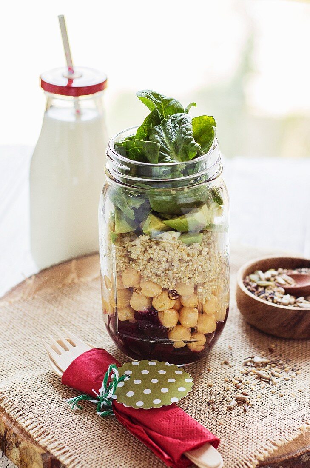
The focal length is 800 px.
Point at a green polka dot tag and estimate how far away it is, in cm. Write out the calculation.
Position in the image: (152, 384)
Opposite edges: (117, 386), (193, 380)
Size in the image = sqrt((193 - 117)^2 + (386 - 380)^2) = 76 px
Physical size ≈ 5.2 cm
Distance from the camera = focal length * physical size / size in the image = 800 * 5.2 / 76 = 54.7 cm
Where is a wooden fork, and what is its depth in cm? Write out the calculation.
Position in the image: (64, 350)
Opposite edges: (49, 361), (79, 338)
Size in the image = sqrt((79 - 49)^2 + (361 - 338)^2) = 38 px
Physical size ≈ 2.8 cm
Distance from the camera = focal length * physical size / size in the image = 800 * 2.8 / 38 = 58.9 cm
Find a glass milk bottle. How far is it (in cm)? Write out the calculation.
Position in the image: (67, 166)
Opposite edges: (58, 262), (78, 67)
Size in the image = sqrt((78 - 58)^2 + (262 - 67)^2) = 196 px
Physical size ≈ 17.1 cm
Distance from the camera = focal length * physical size / size in the image = 800 * 17.1 / 196 = 69.8 cm
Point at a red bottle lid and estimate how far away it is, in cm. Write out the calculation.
Position in the image: (73, 81)
Opposite edges: (41, 81), (106, 81)
Size in the image = 106 - 41 = 65 px
Physical size ≈ 5.5 cm
Distance from the camera = focal length * physical size / size in the image = 800 * 5.5 / 65 = 67.7 cm
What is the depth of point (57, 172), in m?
0.698
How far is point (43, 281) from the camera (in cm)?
70.0
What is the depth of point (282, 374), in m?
0.593
